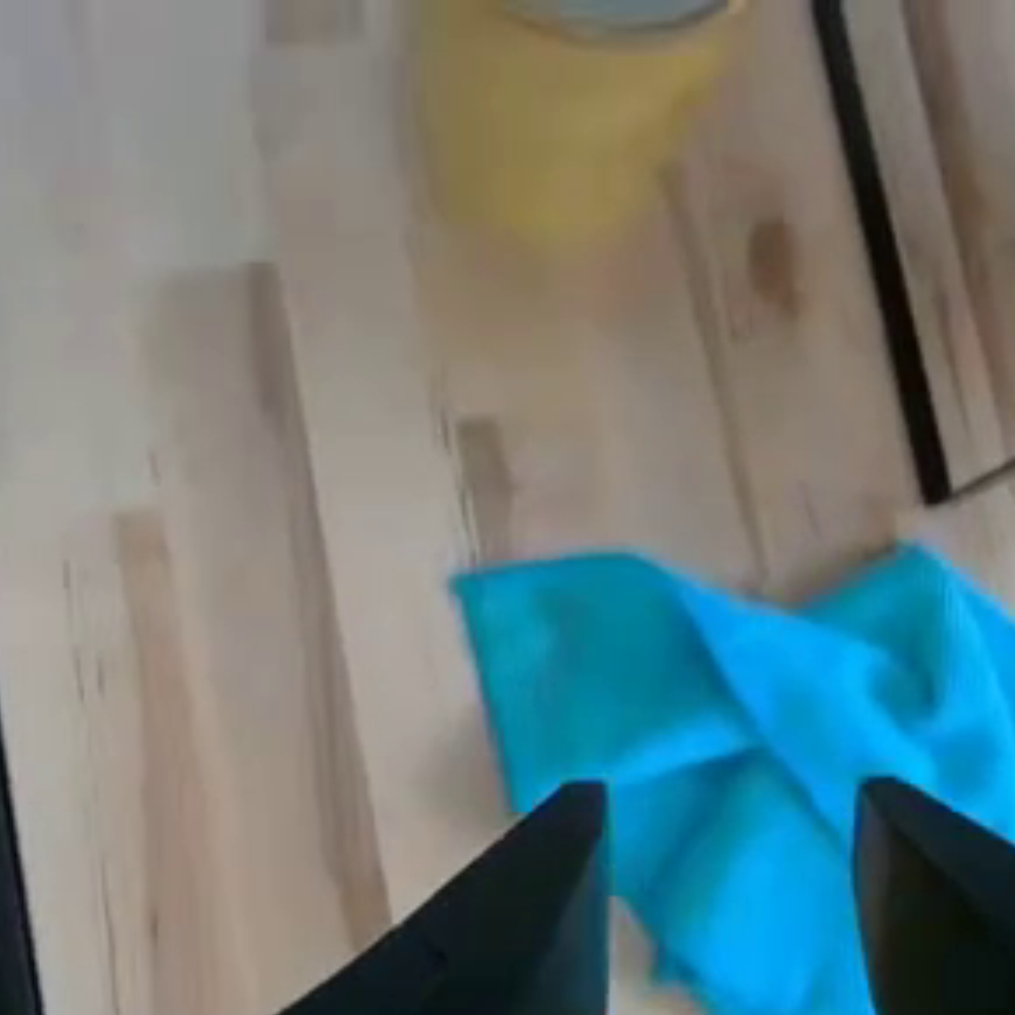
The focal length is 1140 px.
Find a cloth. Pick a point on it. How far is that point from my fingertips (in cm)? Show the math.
Where the fingertips would meet: at (746, 823), depth: about 10.9 cm
Cloth: at (810, 789), depth: about 33.4 cm
Ahead = object depth - fingertip depth = 33.4 - 10.9 = 22.5 cm
Right of the fingertips: about 4.1 cm
Down from the fingertips: about 2.8 cm
Straight-line distance = sqrt(ahead^2 + right^2 + down^2) = sqrt(22.5^2 + 4.1^2 + 2.8^2) = 23.0 cm
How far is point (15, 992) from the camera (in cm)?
31.2
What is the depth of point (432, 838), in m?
0.335
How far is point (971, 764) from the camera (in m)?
0.336
